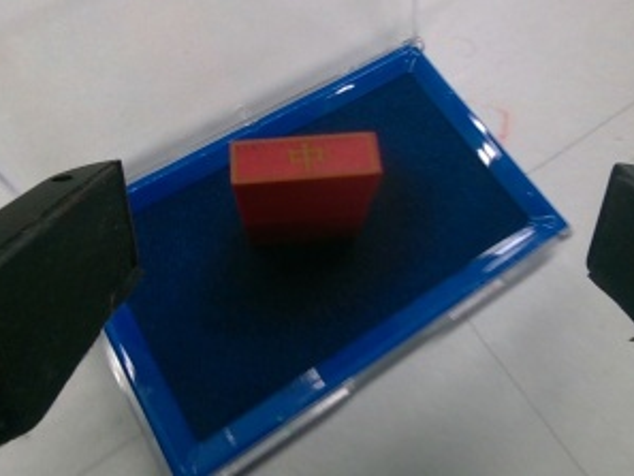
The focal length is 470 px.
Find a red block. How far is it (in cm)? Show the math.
Pixel: (306, 188)
Edge pixels: (236, 193), (381, 182)
Size in the image = sqrt((381 - 236)^2 + (193 - 182)^2) = 145 px
True size: about 3.3 cm
Distance = focal length * true size / size in the image = 470 * 3.3 / 145 = 10.7 cm
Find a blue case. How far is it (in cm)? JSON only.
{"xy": [188, 436], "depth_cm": 11.7}
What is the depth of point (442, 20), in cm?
19.2
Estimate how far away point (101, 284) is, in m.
0.077
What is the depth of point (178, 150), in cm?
16.3
